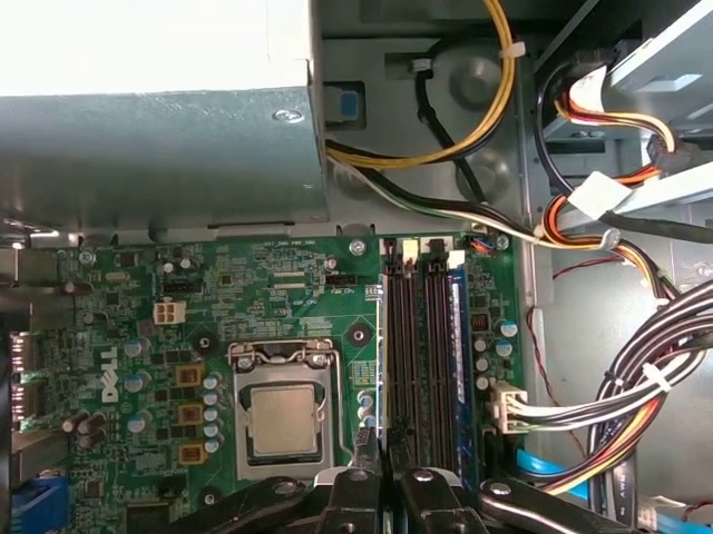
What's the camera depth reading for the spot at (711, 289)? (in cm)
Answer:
16.3 cm
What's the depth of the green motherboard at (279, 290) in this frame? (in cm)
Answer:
21.8 cm
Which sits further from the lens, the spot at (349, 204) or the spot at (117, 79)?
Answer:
the spot at (349, 204)
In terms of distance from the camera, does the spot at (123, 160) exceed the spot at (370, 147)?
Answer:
no
